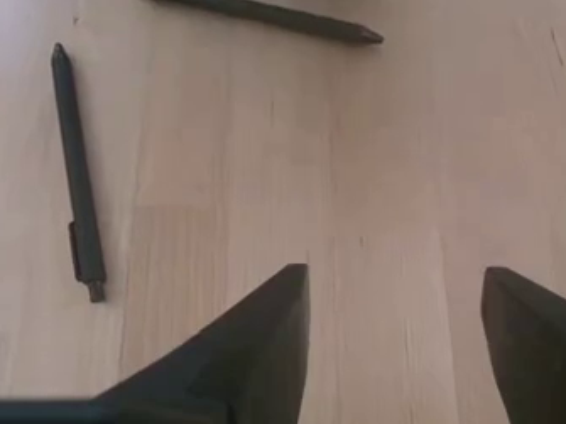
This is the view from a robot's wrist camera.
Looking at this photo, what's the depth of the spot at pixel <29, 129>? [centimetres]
That's 29.8 centimetres.
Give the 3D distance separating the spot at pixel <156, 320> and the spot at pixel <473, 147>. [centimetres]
Close to 16.4 centimetres.
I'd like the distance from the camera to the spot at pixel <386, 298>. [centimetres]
Looks like 22.9 centimetres.
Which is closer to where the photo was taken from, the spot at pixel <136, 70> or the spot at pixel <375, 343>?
Closer: the spot at pixel <375, 343>
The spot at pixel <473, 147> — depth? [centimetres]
That's 24.6 centimetres.
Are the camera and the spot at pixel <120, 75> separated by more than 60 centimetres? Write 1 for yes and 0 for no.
0
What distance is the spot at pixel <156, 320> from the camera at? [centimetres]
The spot at pixel <156, 320> sits about 24.6 centimetres away.
